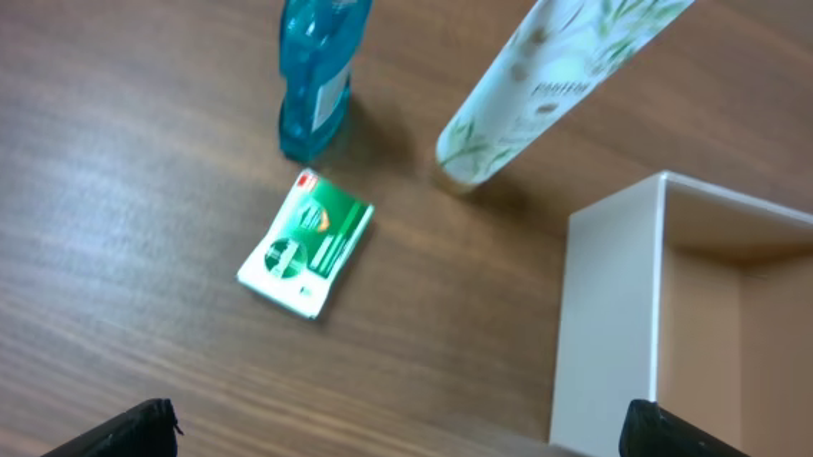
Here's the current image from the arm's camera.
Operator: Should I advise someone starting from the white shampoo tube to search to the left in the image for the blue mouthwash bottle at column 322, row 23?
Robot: Yes
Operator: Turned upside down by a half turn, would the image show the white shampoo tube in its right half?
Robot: No
